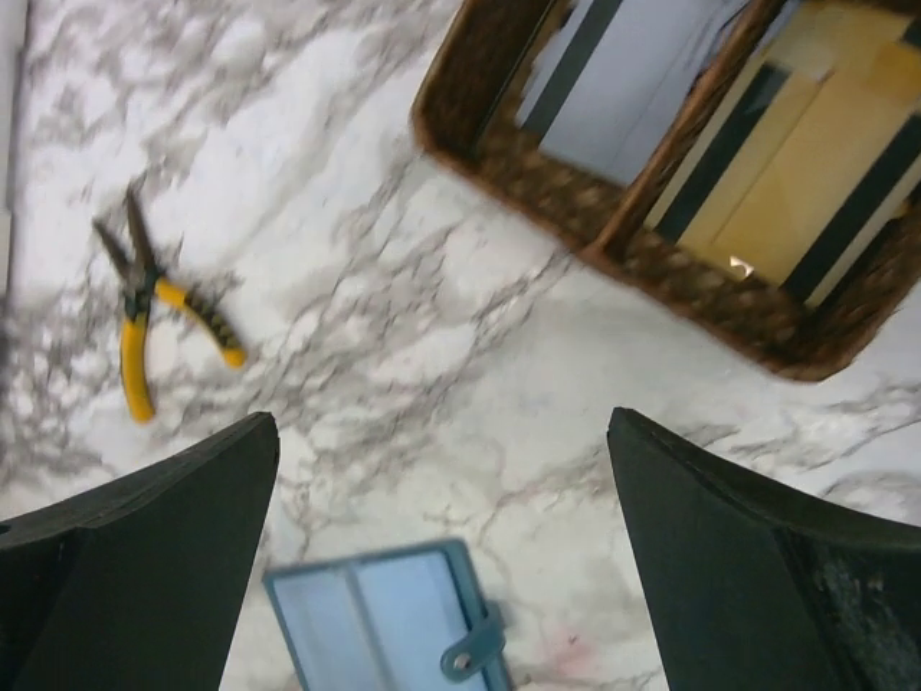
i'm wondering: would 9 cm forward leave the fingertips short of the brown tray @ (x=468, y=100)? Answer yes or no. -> Yes
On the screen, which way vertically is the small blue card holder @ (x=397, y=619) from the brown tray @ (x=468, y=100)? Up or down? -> Down
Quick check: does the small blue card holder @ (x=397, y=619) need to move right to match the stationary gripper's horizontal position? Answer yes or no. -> Yes
